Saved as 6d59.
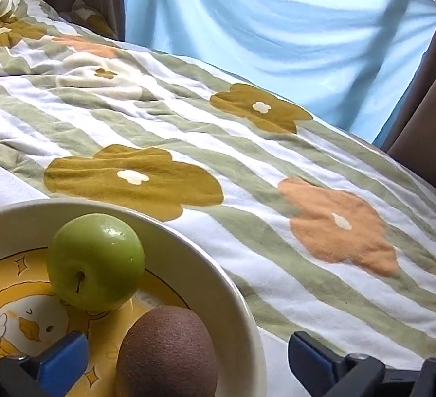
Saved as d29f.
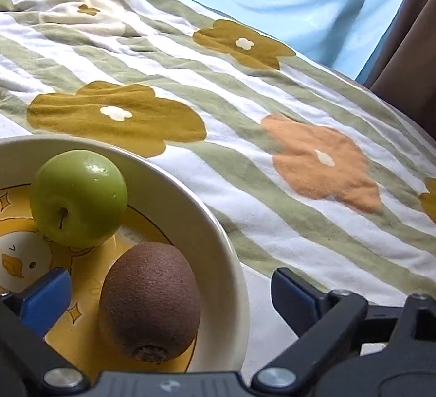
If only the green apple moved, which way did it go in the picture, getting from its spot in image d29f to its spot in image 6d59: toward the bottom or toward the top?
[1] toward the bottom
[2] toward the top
1
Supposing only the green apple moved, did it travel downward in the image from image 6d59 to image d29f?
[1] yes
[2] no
2
